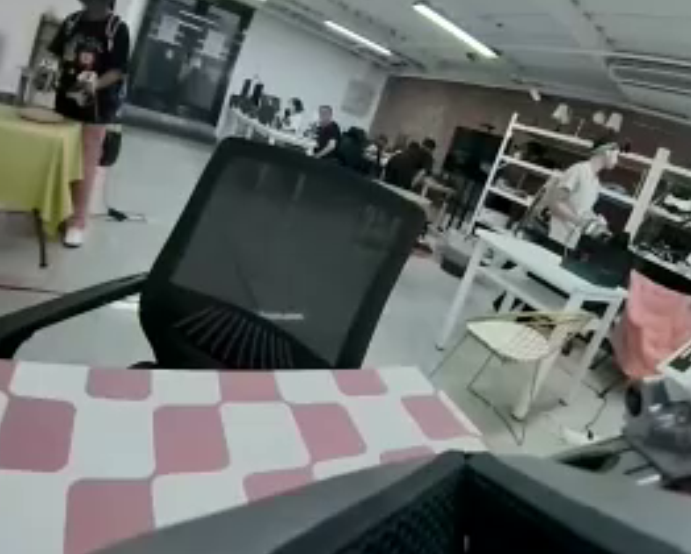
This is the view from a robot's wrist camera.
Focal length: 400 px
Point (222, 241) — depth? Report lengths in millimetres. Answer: Estimated at 826 millimetres.
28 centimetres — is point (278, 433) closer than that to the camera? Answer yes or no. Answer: No
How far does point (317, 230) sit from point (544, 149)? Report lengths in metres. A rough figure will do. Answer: 4.03 metres
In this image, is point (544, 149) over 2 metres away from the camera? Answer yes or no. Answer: Yes
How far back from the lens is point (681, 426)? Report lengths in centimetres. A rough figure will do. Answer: Somewhere near 13 centimetres.
